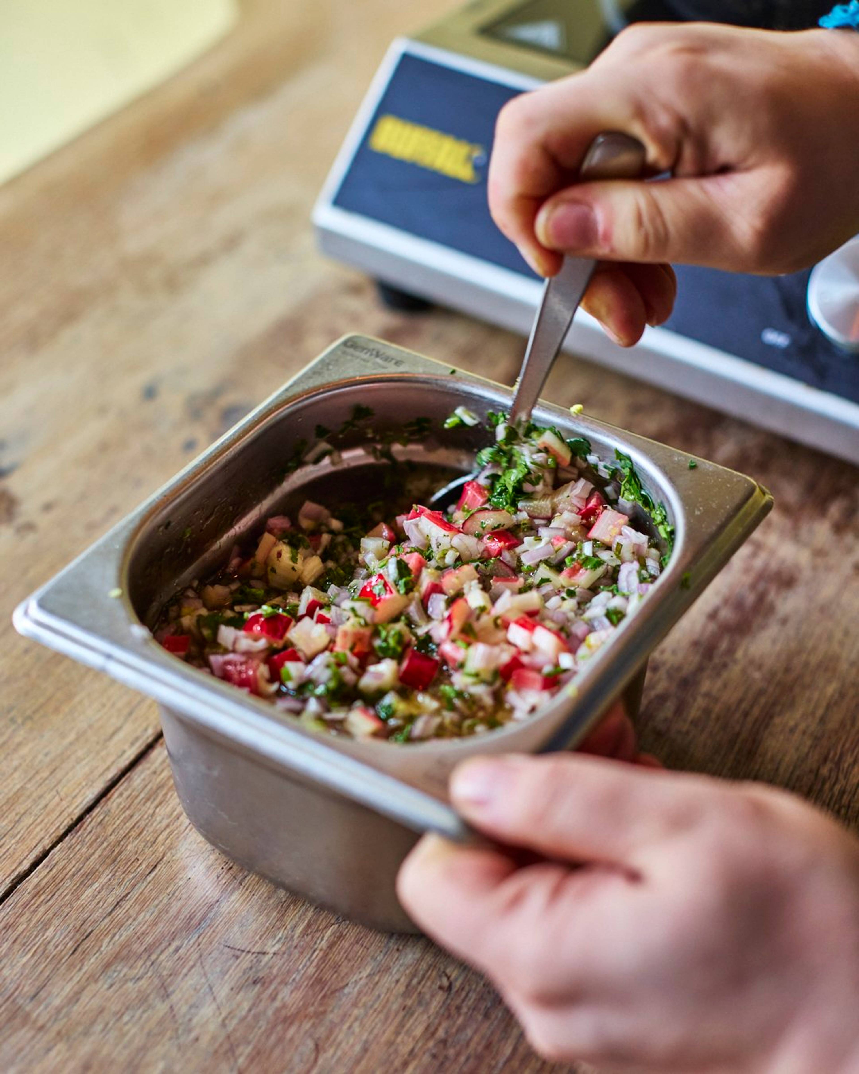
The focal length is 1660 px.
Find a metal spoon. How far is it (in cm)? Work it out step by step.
Position in the image: (562, 293)
Endpoints: (446, 506), (626, 135)
Size in pixels = sqrt((626 - 446)^2 + (506 - 135)^2) = 412 px
Real size: about 13.4 cm
Distance from the camera = focal length * real size / size in pixels = 1660 * 13.4 / 412 = 54.0 cm
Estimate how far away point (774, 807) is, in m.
0.440
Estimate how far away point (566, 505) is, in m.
0.575
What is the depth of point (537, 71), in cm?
74.9
